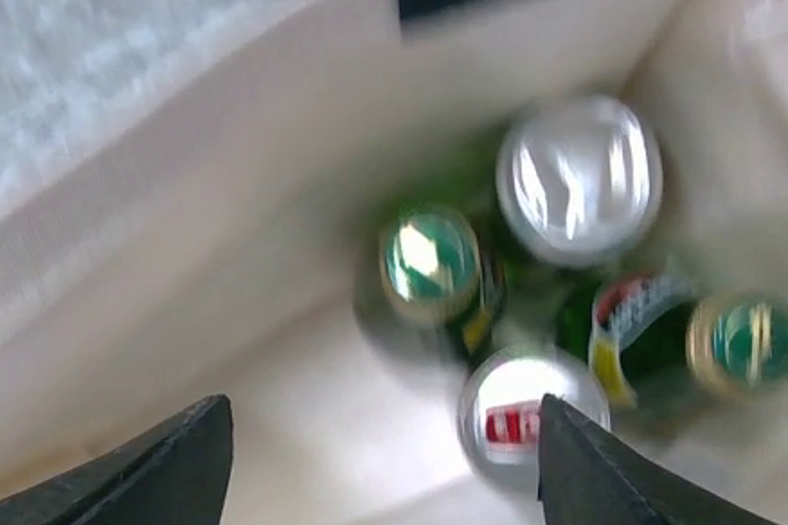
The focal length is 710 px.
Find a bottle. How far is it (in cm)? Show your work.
Location: (666, 347)
Opposite edges: (662, 271), (696, 403)
Span in the image = √((696 − 662)² + (403 − 271)²) = 136 px
True span ≈ 4.9 cm
Depth = focal length × true span ÷ span in the image = 710 × 4.9 ÷ 136 = 25.6 cm
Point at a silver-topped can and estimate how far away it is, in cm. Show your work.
Location: (578, 168)
Opposite edges: (579, 97), (579, 268)
Span in the image = 268 − 97 = 171 px
True span ≈ 5.7 cm
Depth = focal length × true span ÷ span in the image = 710 × 5.7 ÷ 171 = 23.7 cm
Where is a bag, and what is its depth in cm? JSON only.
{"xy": [785, 33], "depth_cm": 15.7}
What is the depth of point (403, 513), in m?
0.361
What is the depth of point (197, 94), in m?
0.133
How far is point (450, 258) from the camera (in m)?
0.193
